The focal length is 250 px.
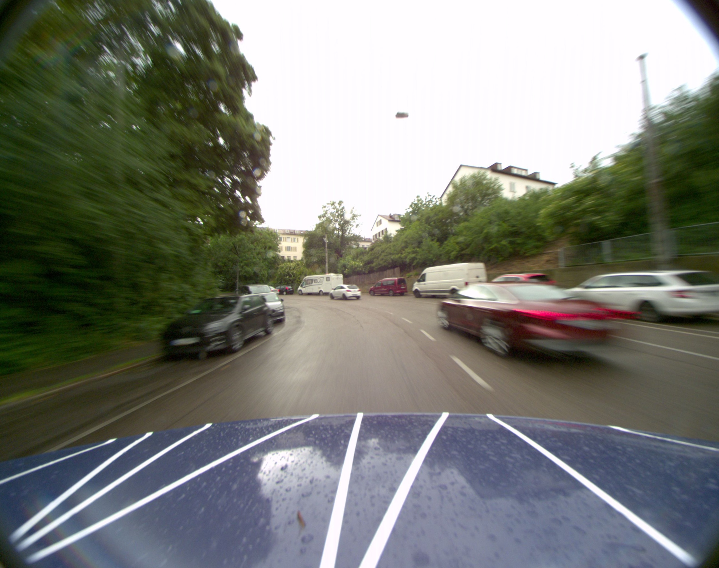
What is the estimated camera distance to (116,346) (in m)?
7.06

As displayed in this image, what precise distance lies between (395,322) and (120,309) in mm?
9096

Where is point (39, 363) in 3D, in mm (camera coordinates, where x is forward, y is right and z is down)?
(5358, -6816, 1617)

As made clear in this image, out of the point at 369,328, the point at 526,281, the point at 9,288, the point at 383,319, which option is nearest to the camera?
the point at 9,288

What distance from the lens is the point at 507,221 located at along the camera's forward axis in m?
21.0

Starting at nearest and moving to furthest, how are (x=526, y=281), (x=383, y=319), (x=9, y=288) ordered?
(x=9, y=288), (x=383, y=319), (x=526, y=281)

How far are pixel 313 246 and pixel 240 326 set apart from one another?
192 feet

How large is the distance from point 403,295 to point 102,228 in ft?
78.3

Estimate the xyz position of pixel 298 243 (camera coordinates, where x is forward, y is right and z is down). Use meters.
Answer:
(77.65, -19.37, -13.16)

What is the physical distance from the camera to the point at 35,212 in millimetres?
4561

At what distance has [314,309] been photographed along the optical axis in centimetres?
1819

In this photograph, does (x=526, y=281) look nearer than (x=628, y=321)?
No

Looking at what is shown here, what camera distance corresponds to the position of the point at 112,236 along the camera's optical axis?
5.76m

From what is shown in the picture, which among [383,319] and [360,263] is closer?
[383,319]

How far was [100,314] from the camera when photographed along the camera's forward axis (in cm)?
695

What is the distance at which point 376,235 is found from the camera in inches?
2652

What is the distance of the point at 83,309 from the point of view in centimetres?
671

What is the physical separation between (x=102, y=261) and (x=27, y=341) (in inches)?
88.6

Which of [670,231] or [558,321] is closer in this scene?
[558,321]

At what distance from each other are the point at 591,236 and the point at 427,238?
17.8 m

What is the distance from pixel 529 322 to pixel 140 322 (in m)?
10.8

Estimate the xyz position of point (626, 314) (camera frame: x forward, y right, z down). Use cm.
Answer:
(345, 363, 38)

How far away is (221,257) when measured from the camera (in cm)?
4072
